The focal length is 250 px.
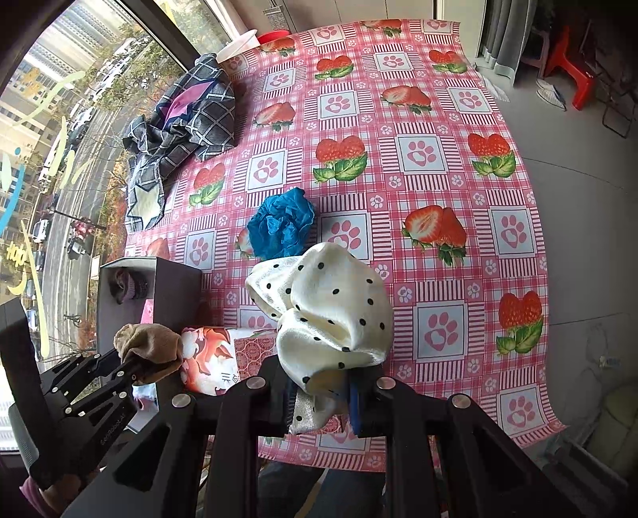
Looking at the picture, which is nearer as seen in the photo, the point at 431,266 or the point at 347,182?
the point at 431,266

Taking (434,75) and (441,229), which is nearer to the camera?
(441,229)

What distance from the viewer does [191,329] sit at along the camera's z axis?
0.287 m

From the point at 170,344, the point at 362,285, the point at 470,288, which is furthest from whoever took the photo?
the point at 470,288

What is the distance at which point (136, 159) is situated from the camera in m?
0.473

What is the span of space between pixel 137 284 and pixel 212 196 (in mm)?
223

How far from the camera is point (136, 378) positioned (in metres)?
0.147

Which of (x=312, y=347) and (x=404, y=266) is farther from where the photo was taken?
(x=404, y=266)

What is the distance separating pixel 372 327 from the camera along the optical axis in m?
0.083

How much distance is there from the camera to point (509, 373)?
228mm

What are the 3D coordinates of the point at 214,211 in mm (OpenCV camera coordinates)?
(-179, -84, 392)

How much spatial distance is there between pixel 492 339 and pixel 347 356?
0.281 m

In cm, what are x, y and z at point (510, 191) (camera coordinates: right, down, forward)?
(28.0, -10.4, 27.1)

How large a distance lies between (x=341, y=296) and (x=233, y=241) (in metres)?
0.316

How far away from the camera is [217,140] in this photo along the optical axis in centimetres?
39.2

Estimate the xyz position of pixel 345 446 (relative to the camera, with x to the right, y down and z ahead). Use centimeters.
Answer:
(3.3, 24.1, 25.0)

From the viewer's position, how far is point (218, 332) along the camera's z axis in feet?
0.903

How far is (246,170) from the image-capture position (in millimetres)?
389

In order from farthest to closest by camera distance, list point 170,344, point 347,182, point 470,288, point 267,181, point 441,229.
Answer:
point 267,181
point 347,182
point 441,229
point 470,288
point 170,344

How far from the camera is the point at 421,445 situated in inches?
1.74

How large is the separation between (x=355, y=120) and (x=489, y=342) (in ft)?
1.270

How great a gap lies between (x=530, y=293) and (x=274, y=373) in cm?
34.1

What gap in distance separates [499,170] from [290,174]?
0.326 meters
